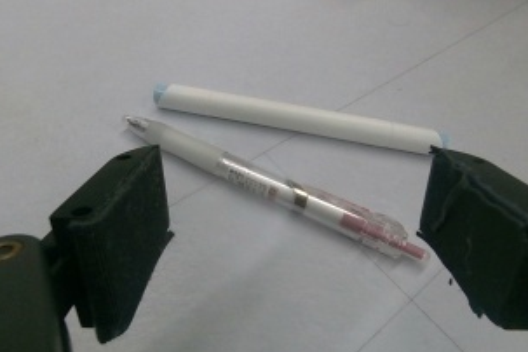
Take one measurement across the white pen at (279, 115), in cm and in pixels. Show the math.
True span ~ 14.5 cm
Opposite edges: (153, 93), (443, 144)
Span in the image = sqrt((443 - 153)**2 + (144 - 93)**2) = 294 px
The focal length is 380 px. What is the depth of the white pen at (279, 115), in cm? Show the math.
Depth = focal length * true span / span in the image = 380 * 14.5 / 294 = 18.7 cm
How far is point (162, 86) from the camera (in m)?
0.187
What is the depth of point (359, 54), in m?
0.230
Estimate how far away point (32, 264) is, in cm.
6.7
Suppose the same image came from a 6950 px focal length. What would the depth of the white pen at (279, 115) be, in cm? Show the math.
Depth = focal length * true span / span in the image = 6950 * 14.5 / 294 = 342.8 cm
